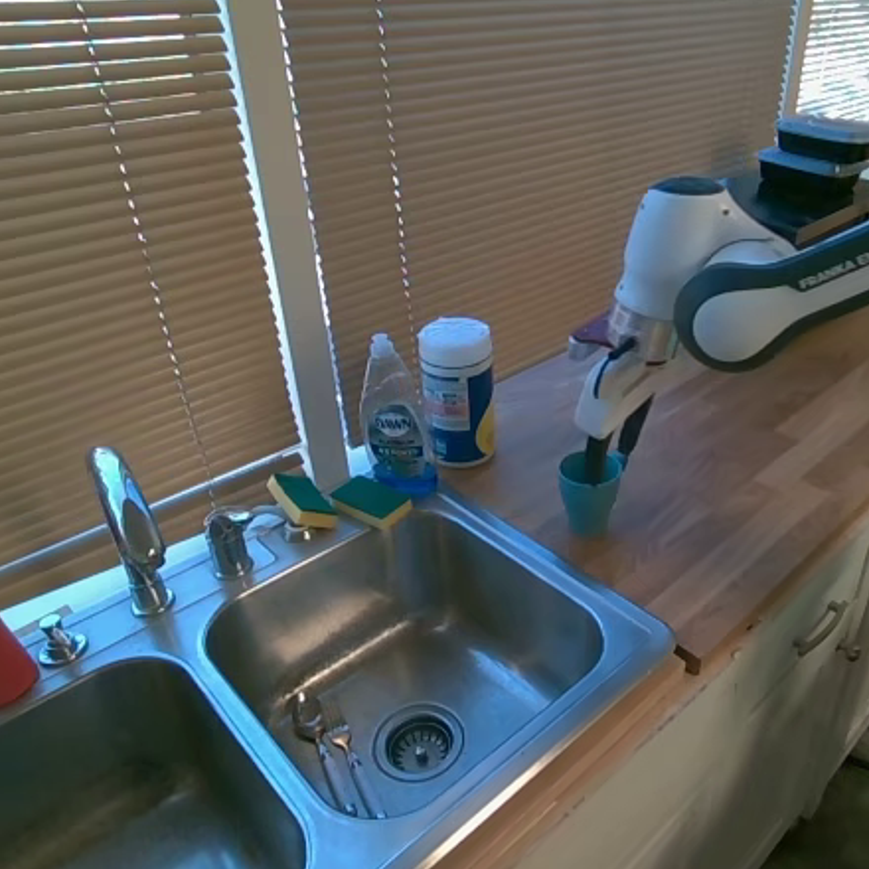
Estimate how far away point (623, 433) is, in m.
0.986
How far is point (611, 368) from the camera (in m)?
0.811
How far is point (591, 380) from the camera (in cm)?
81.4
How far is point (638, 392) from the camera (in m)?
0.879
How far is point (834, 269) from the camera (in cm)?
65.2
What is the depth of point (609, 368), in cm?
80.7
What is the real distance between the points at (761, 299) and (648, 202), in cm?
16.4
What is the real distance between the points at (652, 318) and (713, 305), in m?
0.124
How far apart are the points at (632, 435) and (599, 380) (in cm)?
19.8
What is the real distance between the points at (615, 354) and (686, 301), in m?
0.114
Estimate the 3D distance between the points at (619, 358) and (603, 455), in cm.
12.9
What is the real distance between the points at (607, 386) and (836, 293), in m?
0.239
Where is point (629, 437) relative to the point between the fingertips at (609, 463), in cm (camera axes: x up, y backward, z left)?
3.1, -1.8, -2.6
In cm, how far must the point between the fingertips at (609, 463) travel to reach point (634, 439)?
4.6
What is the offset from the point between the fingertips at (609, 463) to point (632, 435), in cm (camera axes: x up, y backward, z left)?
3.3, -1.3, -3.1
